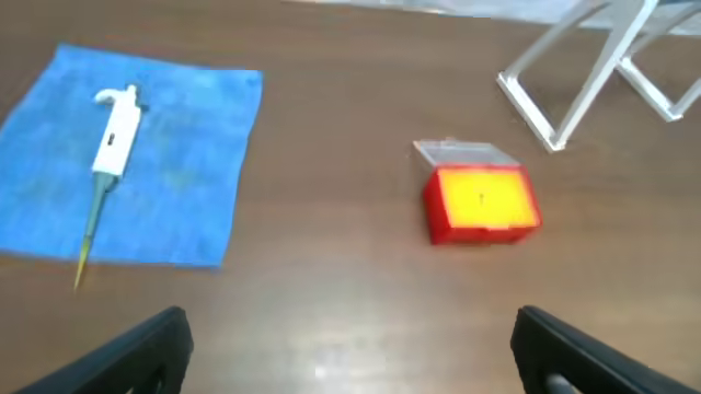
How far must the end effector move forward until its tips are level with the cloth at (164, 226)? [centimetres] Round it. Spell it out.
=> twenty-seven centimetres
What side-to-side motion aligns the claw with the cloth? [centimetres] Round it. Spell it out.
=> left by twenty-two centimetres
